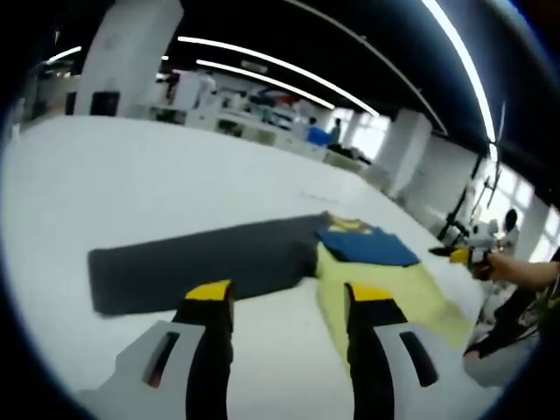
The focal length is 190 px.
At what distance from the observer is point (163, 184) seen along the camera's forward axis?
12.15 inches

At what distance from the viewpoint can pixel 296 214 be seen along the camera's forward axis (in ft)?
1.32

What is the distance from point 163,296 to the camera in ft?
0.45

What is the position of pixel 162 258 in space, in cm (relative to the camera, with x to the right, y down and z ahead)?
(-14.6, 6.2, 17.5)

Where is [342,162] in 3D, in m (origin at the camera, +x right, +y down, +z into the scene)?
(0.828, -0.649, 2.664)

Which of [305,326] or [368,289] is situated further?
[305,326]

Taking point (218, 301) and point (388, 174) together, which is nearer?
point (218, 301)

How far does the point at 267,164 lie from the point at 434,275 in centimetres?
67.0

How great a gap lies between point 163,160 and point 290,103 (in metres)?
6.27

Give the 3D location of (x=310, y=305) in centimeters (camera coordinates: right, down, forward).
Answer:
(2.7, 12.1, 20.1)

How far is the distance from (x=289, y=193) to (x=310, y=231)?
167mm

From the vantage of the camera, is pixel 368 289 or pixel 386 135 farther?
pixel 386 135

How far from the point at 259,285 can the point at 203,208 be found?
169 mm

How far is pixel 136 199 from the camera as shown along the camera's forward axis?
0.23m

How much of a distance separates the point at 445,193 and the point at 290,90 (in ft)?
18.43

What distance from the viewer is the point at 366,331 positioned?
61 mm

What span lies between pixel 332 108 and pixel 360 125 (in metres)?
1.32

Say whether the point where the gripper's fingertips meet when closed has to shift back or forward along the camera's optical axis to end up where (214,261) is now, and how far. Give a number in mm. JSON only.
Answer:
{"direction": "forward", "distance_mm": 85}

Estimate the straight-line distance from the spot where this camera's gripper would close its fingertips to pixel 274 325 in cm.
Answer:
8.2

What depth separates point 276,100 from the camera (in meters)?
5.56

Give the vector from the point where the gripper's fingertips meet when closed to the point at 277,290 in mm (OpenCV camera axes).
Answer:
(-9, 52, 82)

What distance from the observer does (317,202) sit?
1.687 ft

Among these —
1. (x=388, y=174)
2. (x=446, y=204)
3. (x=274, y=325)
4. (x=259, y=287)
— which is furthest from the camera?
(x=446, y=204)

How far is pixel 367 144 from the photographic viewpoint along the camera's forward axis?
4.91 metres

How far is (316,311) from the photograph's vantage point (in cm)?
19.4

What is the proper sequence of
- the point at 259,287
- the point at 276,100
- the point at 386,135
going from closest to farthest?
1. the point at 259,287
2. the point at 386,135
3. the point at 276,100

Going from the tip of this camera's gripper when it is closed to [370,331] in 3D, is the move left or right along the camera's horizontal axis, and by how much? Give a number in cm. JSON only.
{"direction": "right", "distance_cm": 3.8}
